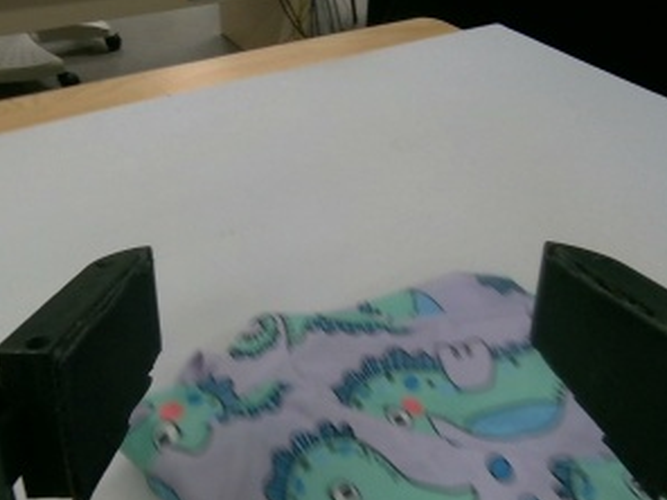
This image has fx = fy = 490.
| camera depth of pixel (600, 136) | 0.397 meters |
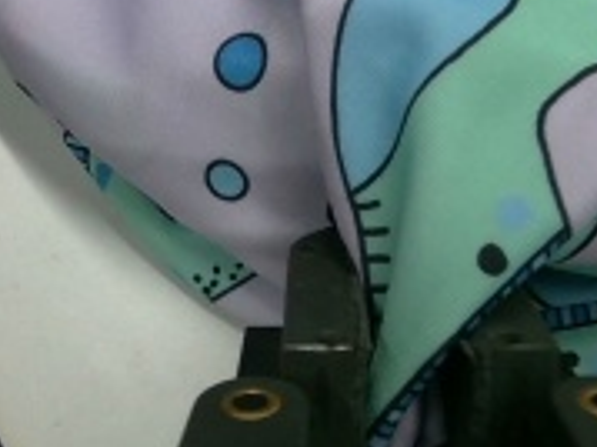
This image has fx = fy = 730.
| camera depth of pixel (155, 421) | 0.111 meters |
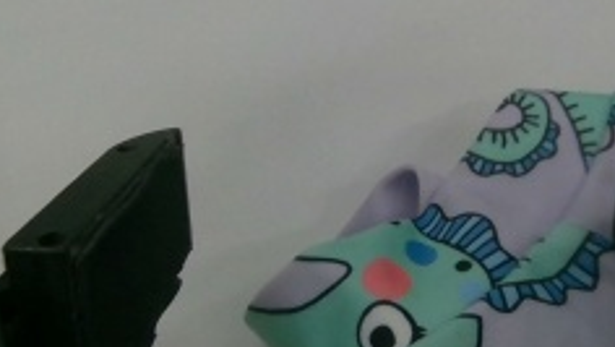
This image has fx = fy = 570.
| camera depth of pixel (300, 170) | 0.150 meters |
